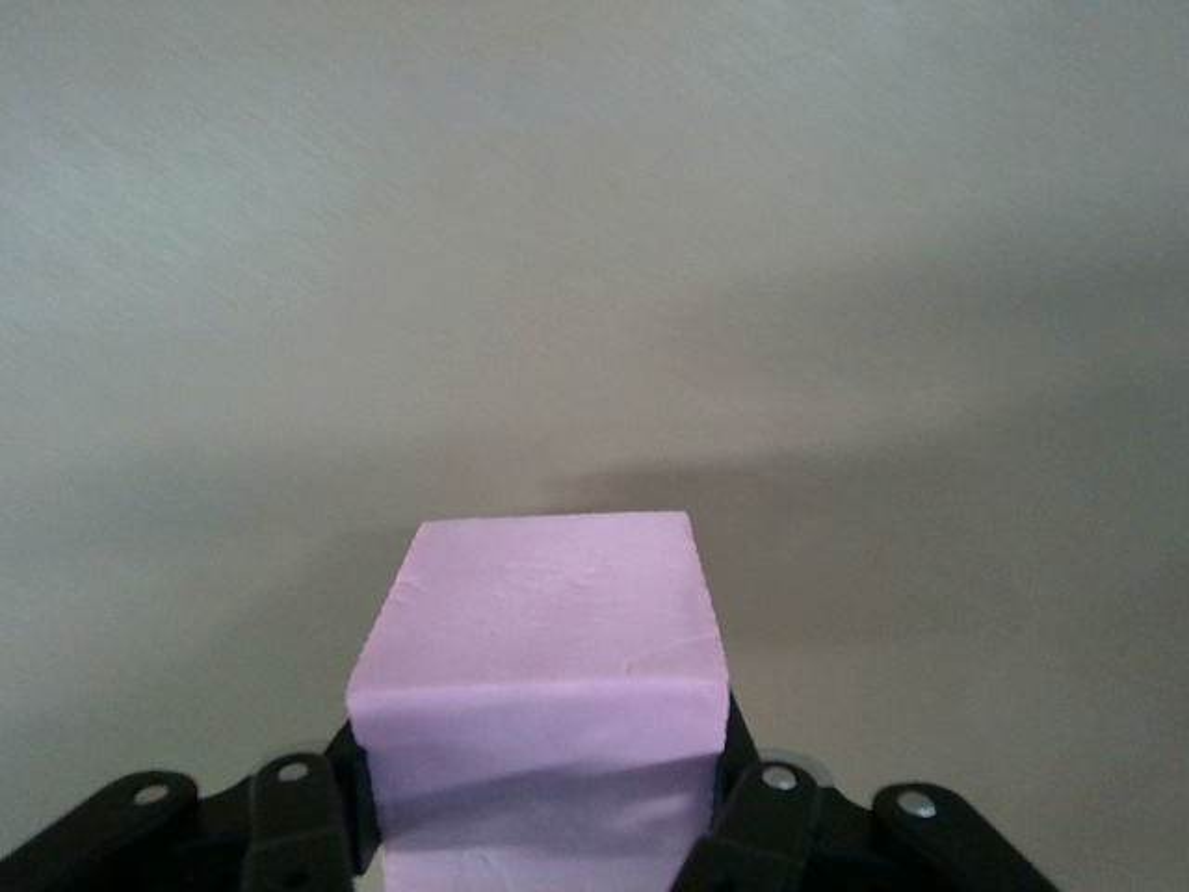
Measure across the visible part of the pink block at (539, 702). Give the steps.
True span ≈ 6.1 cm
Opposite edges: (348, 702), (727, 702)
Apparent span = 727 − 348 = 379 px
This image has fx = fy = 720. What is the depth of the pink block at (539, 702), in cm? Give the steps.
Depth = focal length × true span / apparent span = 720 × 6.1 / 379 = 11.6 cm
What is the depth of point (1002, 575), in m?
0.24
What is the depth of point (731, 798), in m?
0.11
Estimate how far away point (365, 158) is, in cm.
19.9
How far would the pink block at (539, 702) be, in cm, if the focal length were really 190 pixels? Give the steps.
Depth = focal length × true span / apparent span = 190 × 6.1 / 379 = 3.1 cm
